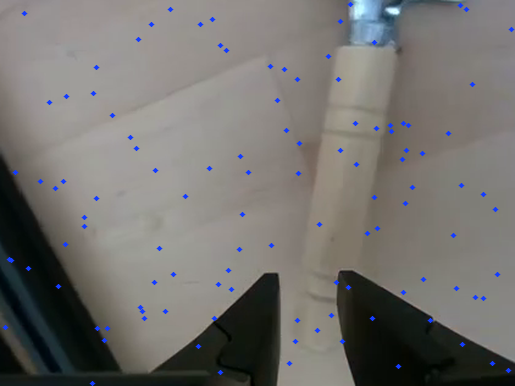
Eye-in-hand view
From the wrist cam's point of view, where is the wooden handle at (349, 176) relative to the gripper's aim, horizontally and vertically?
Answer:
Right by 0.5 in, then up by 1.1 in
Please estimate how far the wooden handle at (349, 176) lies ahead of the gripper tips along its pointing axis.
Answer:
0.6 in
